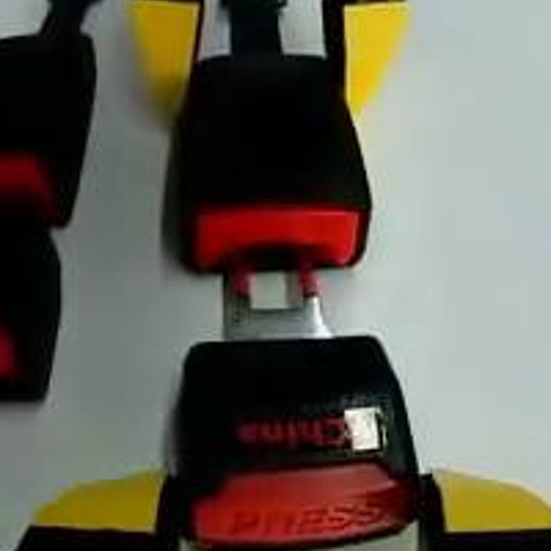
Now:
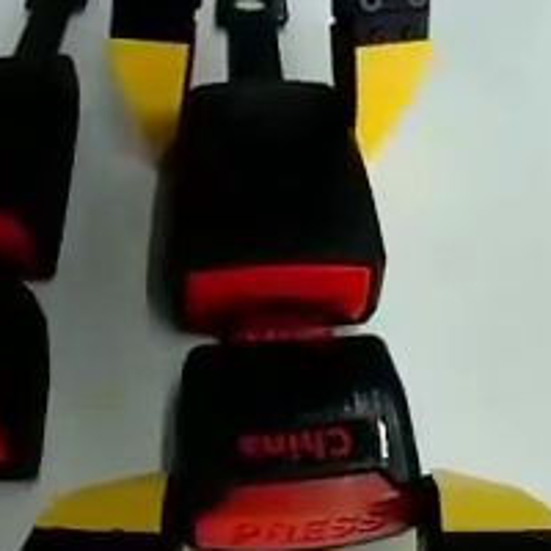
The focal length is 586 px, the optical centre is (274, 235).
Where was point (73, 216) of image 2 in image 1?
[89, 175]
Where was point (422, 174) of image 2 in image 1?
[413, 140]
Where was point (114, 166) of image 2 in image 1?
[128, 136]
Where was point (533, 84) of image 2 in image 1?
[521, 63]
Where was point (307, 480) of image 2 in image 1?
moved
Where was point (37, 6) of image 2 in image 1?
out of view
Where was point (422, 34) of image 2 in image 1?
out of view
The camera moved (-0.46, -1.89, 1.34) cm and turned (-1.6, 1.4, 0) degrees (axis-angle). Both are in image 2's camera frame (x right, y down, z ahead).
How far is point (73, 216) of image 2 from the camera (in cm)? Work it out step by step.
Same point in image 1: (89, 175)
Lens distortion: too large to triangulate
Depth by eye ≈ 16.8 cm
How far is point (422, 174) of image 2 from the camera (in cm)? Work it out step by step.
Same point in image 1: (413, 140)
Lens distortion: small
Corrected for the turn = (413, 140) rotated by (1.6, -1.4, 0) degrees = (399, 124)
Disparity in y = 124 − 174 = -50 px
Pixels from centre = 124 − 235 = -111 px
Depth = (focal length × move down − pixels from centre × move ahead) ÷ disparity = (586 × (-1.89) − (-111) × 1.34) ÷ (-50) = (-1107.54 − (-148.74)) ÷ (-50) = -958.8 ÷ (-50) = 19.2 cm
